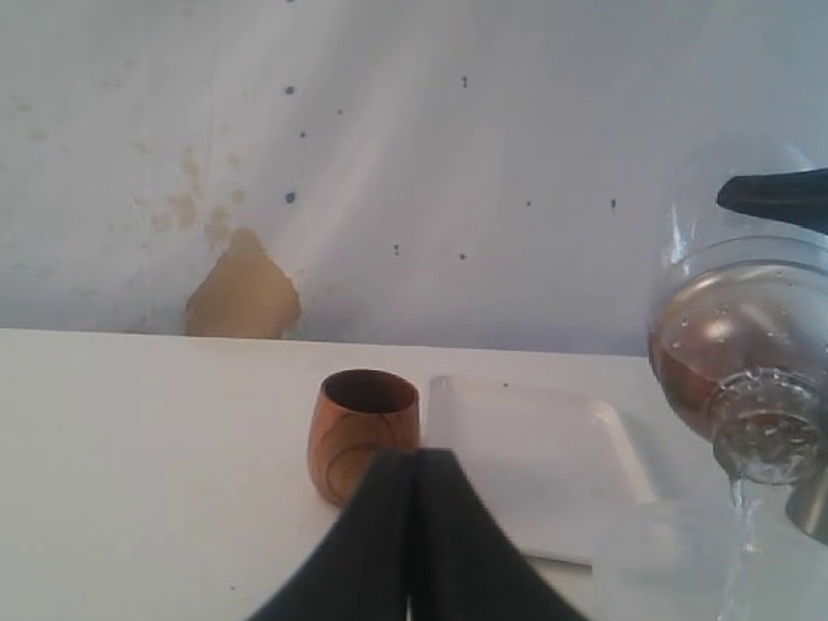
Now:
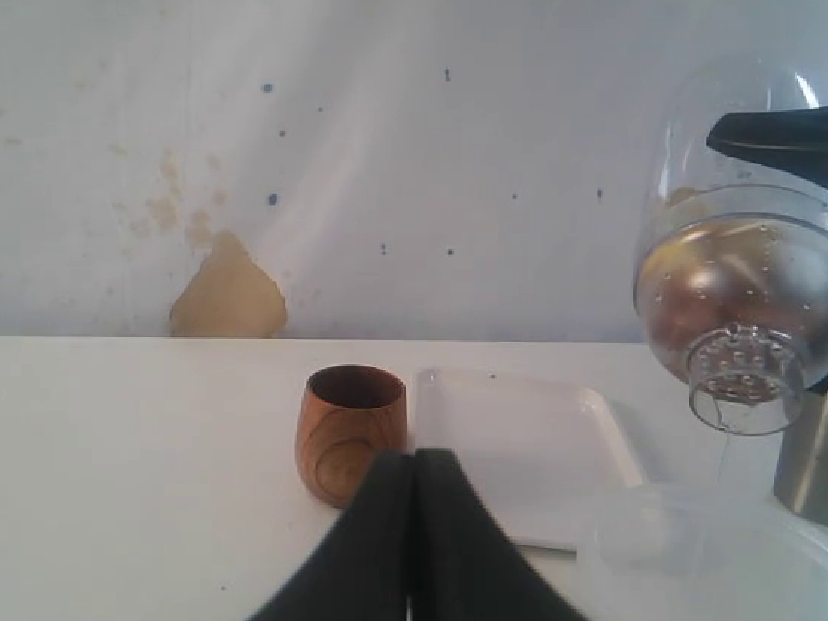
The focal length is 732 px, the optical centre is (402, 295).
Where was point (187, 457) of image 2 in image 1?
[199, 455]
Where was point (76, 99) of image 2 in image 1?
[101, 95]
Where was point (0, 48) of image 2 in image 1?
[28, 42]
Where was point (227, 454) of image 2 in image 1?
[239, 454]
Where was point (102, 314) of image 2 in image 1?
[118, 309]
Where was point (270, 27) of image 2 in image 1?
[295, 29]
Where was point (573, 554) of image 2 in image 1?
[588, 568]
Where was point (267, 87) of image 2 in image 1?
[290, 89]
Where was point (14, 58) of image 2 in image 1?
[41, 53]
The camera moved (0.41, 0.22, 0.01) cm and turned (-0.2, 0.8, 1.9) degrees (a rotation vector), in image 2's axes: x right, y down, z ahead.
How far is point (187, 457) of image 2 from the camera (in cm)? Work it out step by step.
In image 1: (199, 455)
Lens distortion: small
With the camera's turn undone = (199, 455) rotated by (0.2, -0.8, -1.9) degrees = (194, 460)
Shift in x = 194 − 187 = 7 px, too small to triangulate
Estimated depth ≈ 45.0 cm
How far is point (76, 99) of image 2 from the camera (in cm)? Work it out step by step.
In image 1: (101, 95)
Lens distortion: small
With the camera's turn undone = (101, 95) rotated by (0.2, -0.8, -1.9) degrees = (82, 101)
Shift in x = 82 − 76 = 6 px, too small to triangulate
Estimated depth ≈ 55.2 cm
